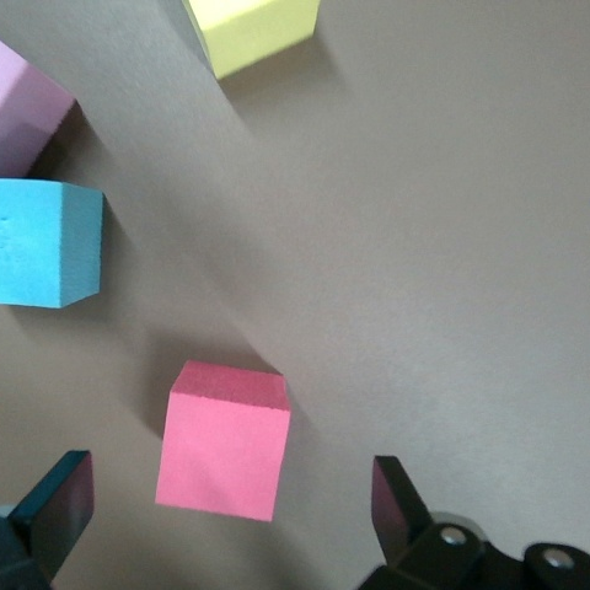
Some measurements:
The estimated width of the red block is 5.9 cm.
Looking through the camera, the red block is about 23.2 cm away.
